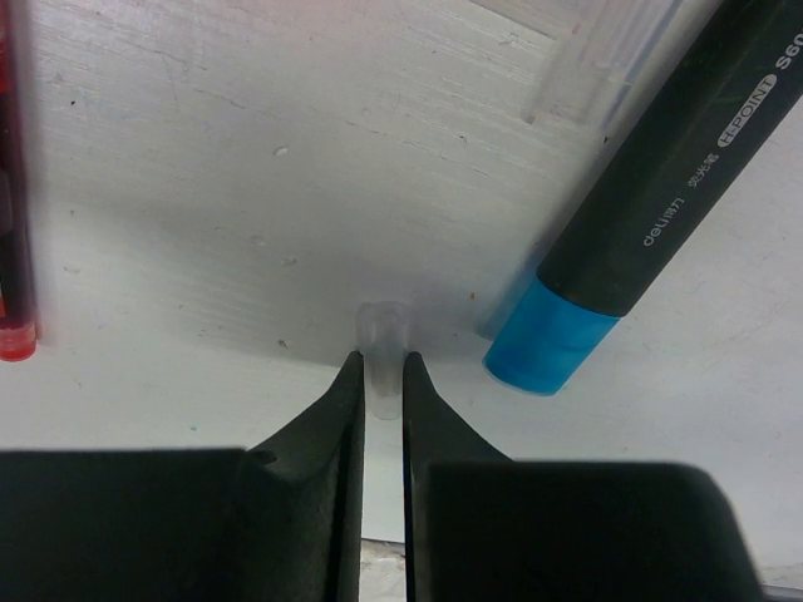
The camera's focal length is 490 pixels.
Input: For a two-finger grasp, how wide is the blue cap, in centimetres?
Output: 2.3 cm
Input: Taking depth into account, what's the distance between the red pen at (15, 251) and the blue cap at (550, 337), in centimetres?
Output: 13.2 cm
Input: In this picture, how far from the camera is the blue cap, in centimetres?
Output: 12.7 cm
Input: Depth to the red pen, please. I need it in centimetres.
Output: 11.4 cm
